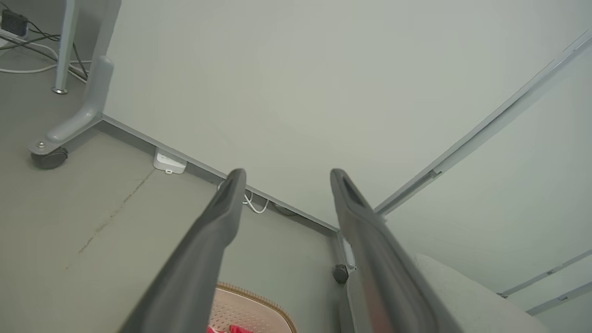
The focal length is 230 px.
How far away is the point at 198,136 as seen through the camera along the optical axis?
26.75 inches

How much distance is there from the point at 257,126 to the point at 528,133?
2.842 feet

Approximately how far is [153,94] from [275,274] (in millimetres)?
631

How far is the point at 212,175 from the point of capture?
83.5cm

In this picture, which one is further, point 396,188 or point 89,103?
point 396,188

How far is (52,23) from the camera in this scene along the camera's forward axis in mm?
876

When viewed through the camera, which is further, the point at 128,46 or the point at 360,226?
the point at 128,46

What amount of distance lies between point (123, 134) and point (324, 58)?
0.68 m

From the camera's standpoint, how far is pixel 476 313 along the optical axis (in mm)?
489

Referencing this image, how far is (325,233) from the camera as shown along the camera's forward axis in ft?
3.24

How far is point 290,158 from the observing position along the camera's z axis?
0.73 meters

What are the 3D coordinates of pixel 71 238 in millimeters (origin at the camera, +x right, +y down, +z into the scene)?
(-474, 169, 450)

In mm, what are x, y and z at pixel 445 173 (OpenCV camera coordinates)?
(525, 52, 784)

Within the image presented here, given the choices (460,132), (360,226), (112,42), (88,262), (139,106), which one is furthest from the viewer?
(460,132)

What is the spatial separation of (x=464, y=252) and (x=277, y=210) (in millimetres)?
915

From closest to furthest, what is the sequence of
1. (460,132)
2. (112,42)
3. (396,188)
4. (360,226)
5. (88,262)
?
(360,226) < (88,262) < (112,42) < (460,132) < (396,188)

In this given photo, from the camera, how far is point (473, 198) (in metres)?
0.85

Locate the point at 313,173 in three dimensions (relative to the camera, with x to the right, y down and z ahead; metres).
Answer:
(0.060, 0.050, 0.770)

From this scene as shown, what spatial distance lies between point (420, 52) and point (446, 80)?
0.12 metres

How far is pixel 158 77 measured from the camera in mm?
581

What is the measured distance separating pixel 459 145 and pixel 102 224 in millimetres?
1028

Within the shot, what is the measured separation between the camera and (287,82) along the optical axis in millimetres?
600

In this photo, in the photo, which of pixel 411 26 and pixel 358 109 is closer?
pixel 411 26
